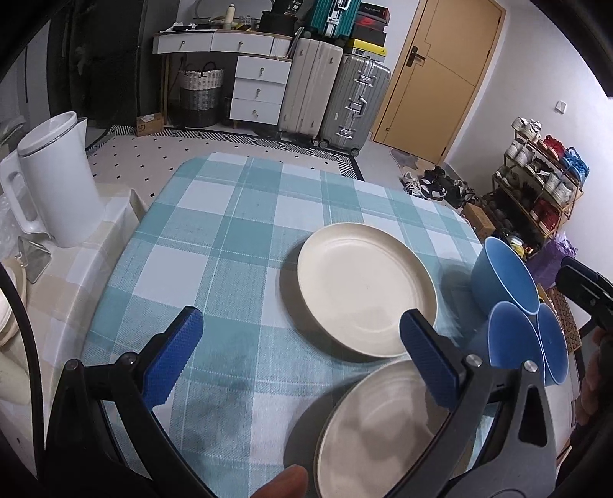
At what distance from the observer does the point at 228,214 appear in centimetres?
38.5

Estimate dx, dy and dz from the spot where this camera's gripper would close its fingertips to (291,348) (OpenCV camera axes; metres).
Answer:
(-0.010, 0.095, 0.126)

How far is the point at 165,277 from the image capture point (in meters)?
0.275

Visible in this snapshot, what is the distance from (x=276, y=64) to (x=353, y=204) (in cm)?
158.1

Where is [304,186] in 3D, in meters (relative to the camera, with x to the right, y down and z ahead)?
(0.011, -0.112, 0.496)

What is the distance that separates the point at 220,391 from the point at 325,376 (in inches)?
4.73

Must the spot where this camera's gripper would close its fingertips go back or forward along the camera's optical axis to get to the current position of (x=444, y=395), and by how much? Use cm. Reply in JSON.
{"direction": "back", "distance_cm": 7.0}

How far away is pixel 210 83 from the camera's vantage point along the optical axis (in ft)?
5.002

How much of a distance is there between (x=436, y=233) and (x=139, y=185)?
147.4 centimetres

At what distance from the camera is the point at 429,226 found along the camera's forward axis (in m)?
0.518

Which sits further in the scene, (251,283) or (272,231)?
(272,231)

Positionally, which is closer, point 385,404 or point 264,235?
point 385,404

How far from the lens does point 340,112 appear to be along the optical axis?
169.8cm

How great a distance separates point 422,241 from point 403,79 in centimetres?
238.6

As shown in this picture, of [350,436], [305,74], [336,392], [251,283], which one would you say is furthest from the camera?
[305,74]

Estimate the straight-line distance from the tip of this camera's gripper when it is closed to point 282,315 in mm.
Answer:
167

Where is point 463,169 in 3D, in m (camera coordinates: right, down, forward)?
(2.011, -0.847, 2.289)

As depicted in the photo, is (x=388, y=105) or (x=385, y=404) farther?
(x=388, y=105)

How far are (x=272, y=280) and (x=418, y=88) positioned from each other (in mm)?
2729

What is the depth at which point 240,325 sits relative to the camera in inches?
10.30

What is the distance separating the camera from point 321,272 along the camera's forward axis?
13.35 inches

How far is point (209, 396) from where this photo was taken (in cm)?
19.3

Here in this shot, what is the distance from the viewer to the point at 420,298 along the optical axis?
0.339 m

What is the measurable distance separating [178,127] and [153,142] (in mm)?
341

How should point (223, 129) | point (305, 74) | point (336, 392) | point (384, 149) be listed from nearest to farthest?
1. point (336, 392)
2. point (305, 74)
3. point (223, 129)
4. point (384, 149)

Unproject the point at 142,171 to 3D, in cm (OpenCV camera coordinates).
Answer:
(-101.6, -43.3, 122.7)

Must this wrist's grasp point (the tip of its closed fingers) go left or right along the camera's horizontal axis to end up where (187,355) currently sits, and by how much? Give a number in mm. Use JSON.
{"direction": "left", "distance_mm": 51}
